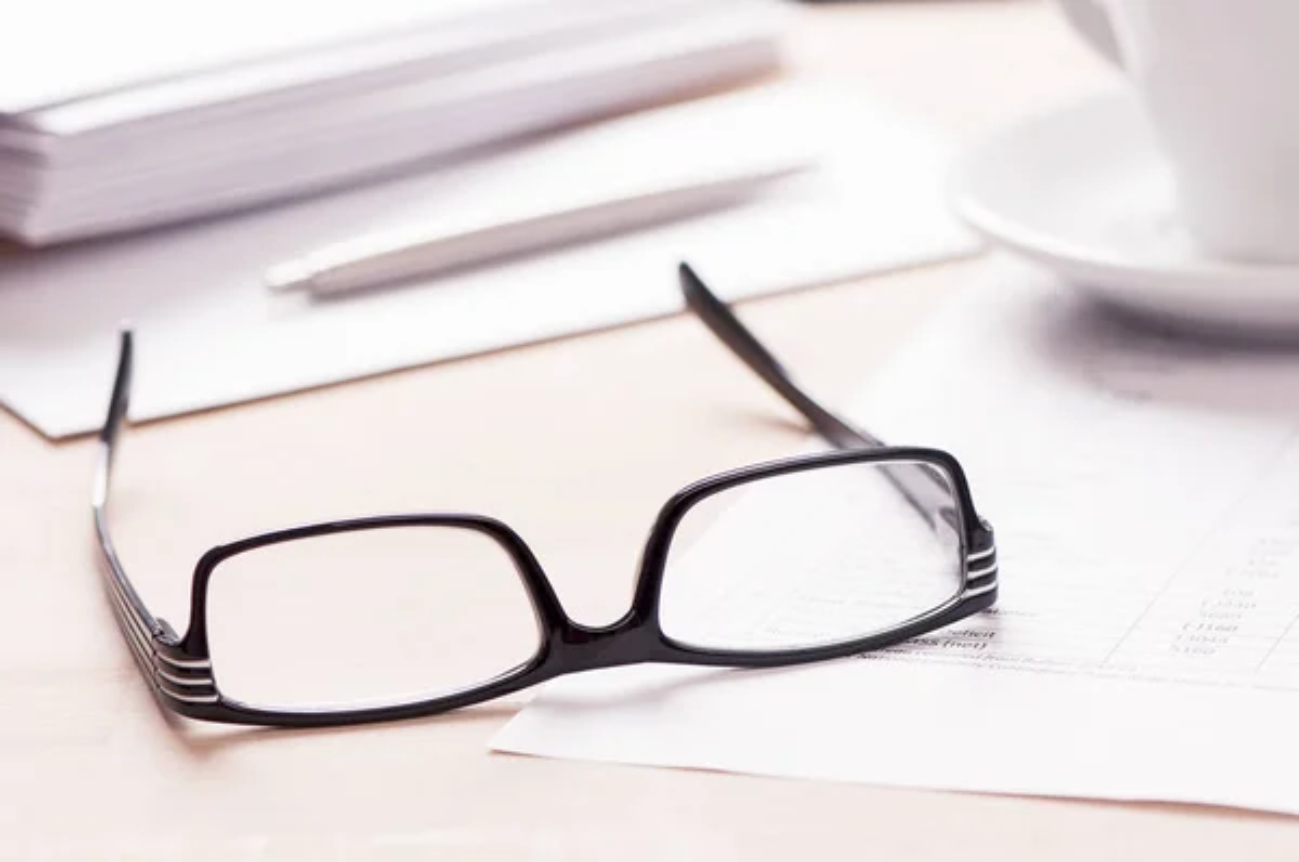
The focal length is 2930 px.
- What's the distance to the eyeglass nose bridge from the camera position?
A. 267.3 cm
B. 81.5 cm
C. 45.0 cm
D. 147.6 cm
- C
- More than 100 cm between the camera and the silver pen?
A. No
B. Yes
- A
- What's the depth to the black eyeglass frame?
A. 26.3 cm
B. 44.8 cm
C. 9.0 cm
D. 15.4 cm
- B
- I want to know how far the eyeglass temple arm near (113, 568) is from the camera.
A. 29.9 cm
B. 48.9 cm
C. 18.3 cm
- B
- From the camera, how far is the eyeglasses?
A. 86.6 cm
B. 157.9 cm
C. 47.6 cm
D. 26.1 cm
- C
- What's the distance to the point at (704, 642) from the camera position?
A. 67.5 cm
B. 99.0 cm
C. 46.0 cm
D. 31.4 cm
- C
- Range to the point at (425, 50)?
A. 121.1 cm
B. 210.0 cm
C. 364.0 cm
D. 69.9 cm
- D
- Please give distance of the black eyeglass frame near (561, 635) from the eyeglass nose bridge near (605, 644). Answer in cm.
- 0.7 cm
